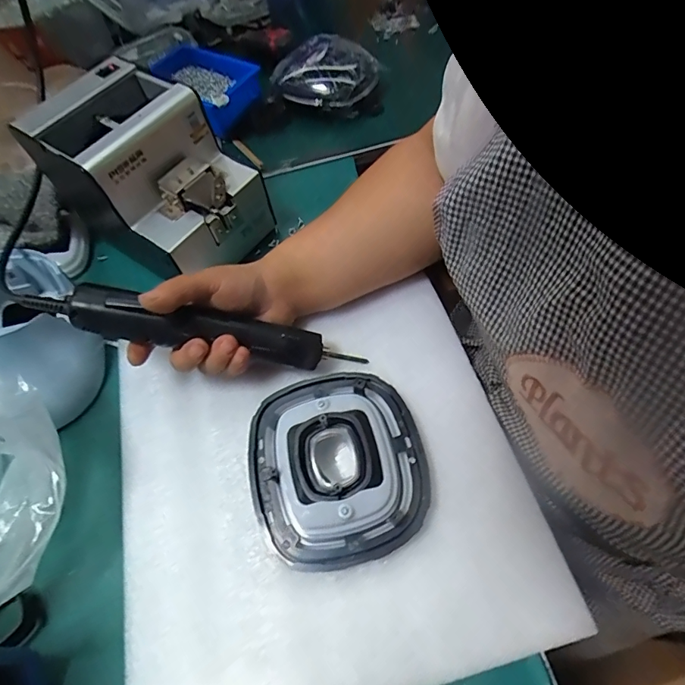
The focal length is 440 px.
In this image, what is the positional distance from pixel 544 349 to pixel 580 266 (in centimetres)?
5.5

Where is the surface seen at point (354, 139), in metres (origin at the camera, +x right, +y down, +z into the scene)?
(0.015, -0.262, 0.562)

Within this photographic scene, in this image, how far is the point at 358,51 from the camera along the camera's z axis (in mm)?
579

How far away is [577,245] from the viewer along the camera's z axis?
0.823ft

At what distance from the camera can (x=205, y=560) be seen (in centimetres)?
32.6

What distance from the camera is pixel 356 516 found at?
1.000ft

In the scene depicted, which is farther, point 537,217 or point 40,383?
point 40,383

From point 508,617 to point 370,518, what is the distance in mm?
108

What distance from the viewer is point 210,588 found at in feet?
1.036

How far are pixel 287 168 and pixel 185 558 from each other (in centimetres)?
43.6

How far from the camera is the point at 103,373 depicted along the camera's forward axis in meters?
0.421

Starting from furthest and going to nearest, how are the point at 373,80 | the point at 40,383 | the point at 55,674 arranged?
the point at 373,80
the point at 40,383
the point at 55,674

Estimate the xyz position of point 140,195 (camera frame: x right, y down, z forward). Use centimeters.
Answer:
(-18.2, -13.3, 39.3)

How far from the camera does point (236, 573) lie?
319 millimetres

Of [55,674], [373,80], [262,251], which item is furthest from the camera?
[373,80]

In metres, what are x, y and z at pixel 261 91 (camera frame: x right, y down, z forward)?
(-0.109, -0.335, 0.583)

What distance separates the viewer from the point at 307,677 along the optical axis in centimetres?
28.0

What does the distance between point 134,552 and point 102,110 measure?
392 millimetres

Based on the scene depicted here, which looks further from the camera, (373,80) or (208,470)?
(373,80)

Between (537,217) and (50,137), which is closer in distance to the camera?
(537,217)

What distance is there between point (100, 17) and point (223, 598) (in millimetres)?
880

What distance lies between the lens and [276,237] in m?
0.487

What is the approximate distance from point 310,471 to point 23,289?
343 mm
